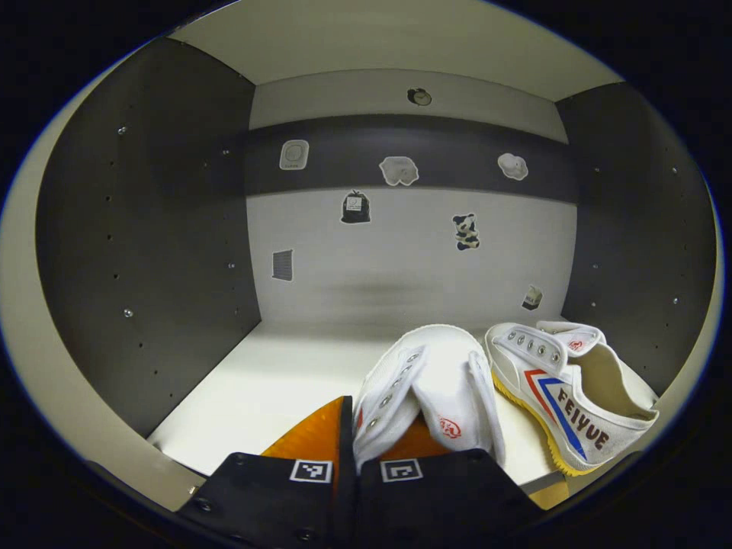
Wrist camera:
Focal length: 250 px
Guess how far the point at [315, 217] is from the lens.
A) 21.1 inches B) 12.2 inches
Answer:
B)
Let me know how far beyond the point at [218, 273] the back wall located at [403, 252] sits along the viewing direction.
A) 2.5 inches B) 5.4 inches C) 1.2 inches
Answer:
A)
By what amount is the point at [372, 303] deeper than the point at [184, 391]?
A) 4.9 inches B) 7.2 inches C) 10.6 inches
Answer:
B)
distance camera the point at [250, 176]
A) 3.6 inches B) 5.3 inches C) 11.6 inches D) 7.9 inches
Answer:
C)
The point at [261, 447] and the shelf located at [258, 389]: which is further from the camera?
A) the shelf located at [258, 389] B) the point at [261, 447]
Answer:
A)
